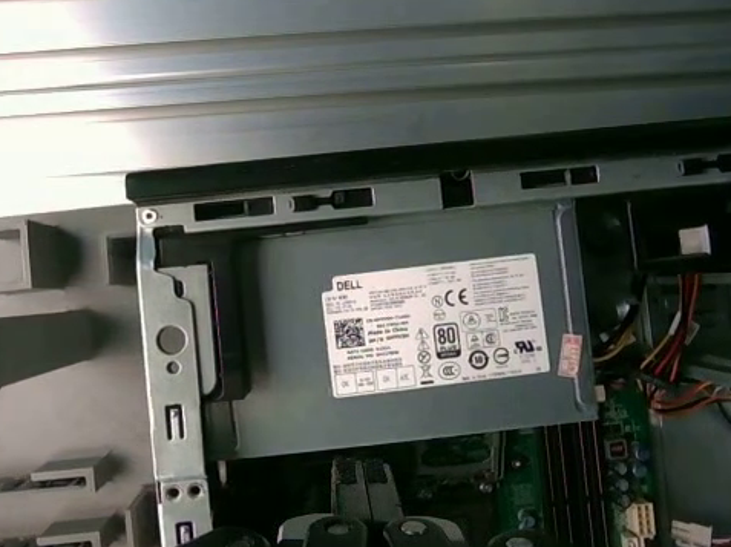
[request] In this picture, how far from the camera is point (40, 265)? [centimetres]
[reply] Around 32.6 cm.
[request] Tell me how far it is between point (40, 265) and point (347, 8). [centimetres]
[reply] About 24.2 cm apart.
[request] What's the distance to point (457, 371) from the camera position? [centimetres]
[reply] Roughly 21.8 cm from the viewpoint.
